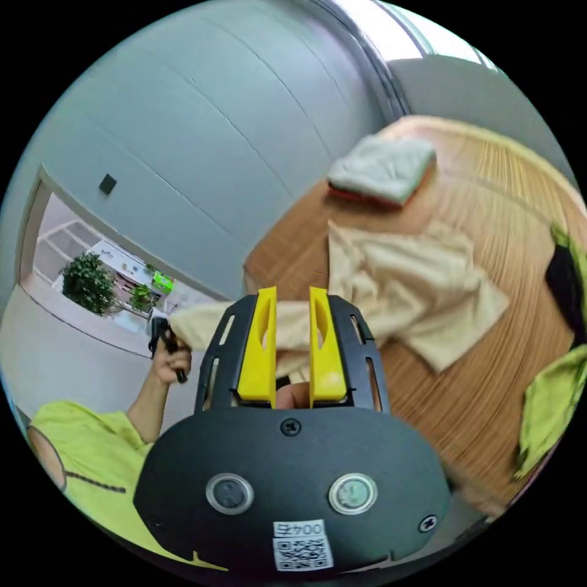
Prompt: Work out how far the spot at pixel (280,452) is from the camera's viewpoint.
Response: 0.037 m

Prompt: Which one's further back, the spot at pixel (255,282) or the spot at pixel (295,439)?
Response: The spot at pixel (255,282)

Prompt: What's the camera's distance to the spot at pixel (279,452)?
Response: 0.038 m

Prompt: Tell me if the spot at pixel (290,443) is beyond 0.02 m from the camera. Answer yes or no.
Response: Yes

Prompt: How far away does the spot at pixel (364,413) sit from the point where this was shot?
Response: 0.046 m

